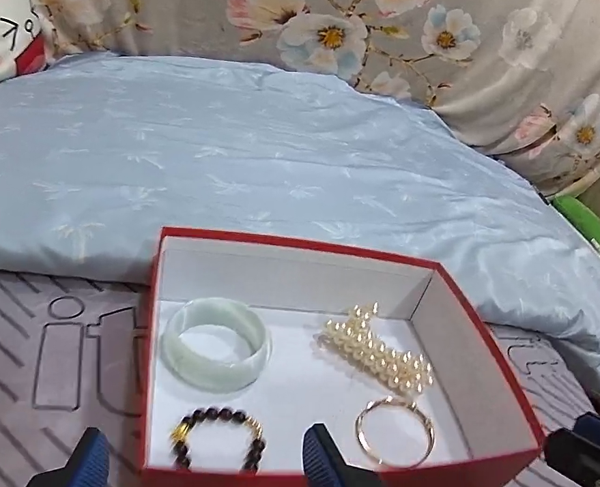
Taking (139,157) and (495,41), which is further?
(495,41)

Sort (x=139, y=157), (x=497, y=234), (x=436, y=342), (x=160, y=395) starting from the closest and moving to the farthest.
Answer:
(x=160, y=395) → (x=436, y=342) → (x=139, y=157) → (x=497, y=234)

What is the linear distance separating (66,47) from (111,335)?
91.9cm

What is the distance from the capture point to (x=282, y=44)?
98.5 cm

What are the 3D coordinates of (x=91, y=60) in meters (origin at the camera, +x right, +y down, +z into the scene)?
(-0.441, -0.445, 0.817)

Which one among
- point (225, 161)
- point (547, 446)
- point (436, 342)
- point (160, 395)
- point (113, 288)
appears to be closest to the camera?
point (547, 446)

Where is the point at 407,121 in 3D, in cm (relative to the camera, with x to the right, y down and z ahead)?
(28.1, -31.4, 101.7)

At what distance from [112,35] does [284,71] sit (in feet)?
1.40

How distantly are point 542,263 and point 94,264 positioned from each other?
1.955ft

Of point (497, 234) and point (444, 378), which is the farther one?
point (497, 234)

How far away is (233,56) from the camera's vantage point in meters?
0.98

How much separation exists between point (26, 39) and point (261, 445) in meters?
0.90

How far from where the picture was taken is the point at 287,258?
1.027 feet

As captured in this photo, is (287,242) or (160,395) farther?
(287,242)

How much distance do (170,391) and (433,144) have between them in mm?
898

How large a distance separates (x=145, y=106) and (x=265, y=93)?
1.081 feet

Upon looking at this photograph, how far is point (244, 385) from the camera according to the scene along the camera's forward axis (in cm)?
25.3

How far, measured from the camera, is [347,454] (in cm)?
23.4

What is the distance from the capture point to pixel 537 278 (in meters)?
0.51

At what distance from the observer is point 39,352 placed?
0.739 feet

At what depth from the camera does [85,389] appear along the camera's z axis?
0.709 ft

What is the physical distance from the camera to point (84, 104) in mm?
564

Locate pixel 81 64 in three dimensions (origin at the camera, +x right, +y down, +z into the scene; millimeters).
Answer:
(-440, -414, 769)
